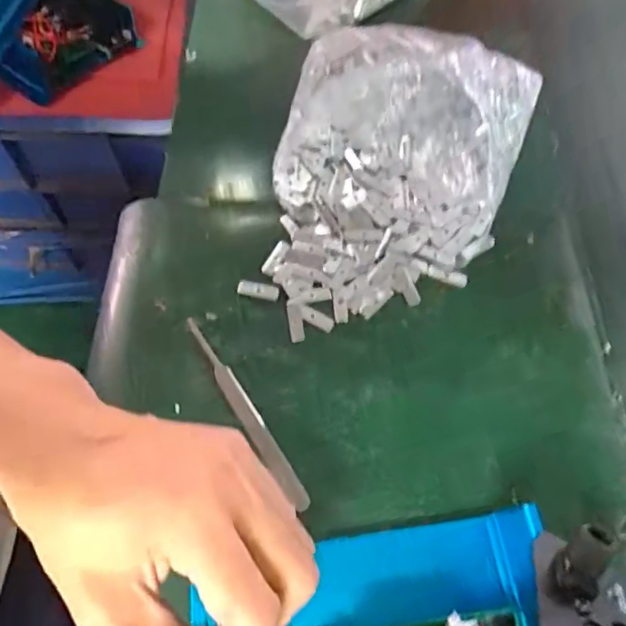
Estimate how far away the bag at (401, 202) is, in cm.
34.6
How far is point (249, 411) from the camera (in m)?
0.280
